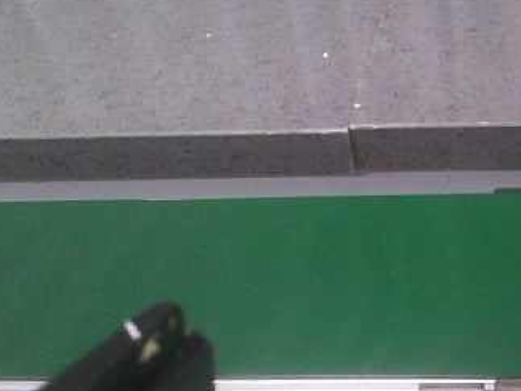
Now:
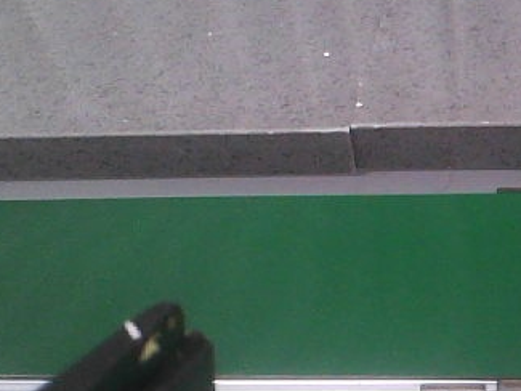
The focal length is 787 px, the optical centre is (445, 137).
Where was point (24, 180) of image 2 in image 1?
[24, 181]
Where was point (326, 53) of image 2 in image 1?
[325, 54]
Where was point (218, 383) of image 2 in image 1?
[218, 383]
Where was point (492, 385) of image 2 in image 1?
[491, 384]
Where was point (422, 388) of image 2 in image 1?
[420, 387]
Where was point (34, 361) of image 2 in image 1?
[33, 362]
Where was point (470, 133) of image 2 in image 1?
[468, 134]
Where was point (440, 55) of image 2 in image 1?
[438, 56]
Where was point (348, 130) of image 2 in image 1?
[347, 131]
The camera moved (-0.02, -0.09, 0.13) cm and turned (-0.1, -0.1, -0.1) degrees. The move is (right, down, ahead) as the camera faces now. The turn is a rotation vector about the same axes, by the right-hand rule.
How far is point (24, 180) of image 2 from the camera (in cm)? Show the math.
Match in image 1: (24, 181)
Lens distortion: small
Corrected for the turn = (24, 181) rotated by (0.1, 0.1, 0.1) degrees = (26, 179)
Shift in x = 26 - 24 = 2 px, too small to triangulate
Estimated depth ~ 58.7 cm
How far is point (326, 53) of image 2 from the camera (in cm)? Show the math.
Match in image 1: (325, 54)
Lens distortion: small
Corrected for the turn = (325, 54) rotated by (0.1, 0.1, 0.1) degrees = (327, 52)
Shift in x = 327 - 326 = 1 px, too small to triangulate
Estimated depth ~ 64.5 cm
